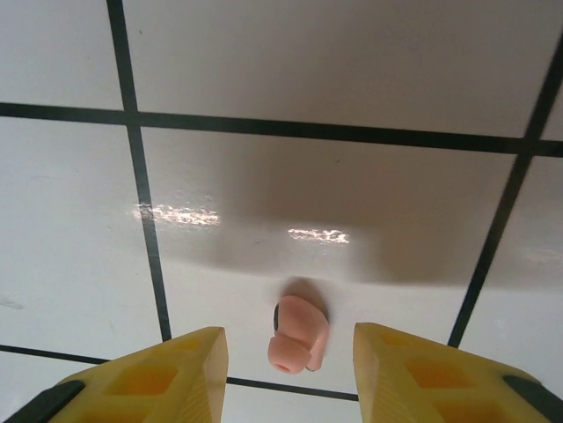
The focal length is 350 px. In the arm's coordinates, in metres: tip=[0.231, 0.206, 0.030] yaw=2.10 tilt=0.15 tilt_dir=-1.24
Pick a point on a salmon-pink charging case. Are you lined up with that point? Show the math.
Salmon-pink charging case: pixel (297, 344)
Where the gripper would land: (296, 302)
Error right in the picture ~ 0.001 m
Error up in the picture ~ -0.011 m
Picture right, in the arm's axes = (cos(yaw), sin(yaw)) = (cos(2.10), sin(2.10)) = (-0.505, 0.863)
Picture up, in the arm's axes = (-sin(yaw), cos(yaw)) = (-0.863, -0.505)
Move = error right * picture right + error up * picture up = 0.001 * (-0.505, 0.863) + (-0.011) * (-0.863, -0.505) = (0.009, 0.006) m
Goal = tip + move = (0.231, 0.206) + (0.009, 0.006) = (0.240, 0.212) m
Length of the move = sqrt(0.009**2 + 0.006**2) = 0.011 m
Lined up (within 0.02 m)? 0.011 < 0.02, so yes
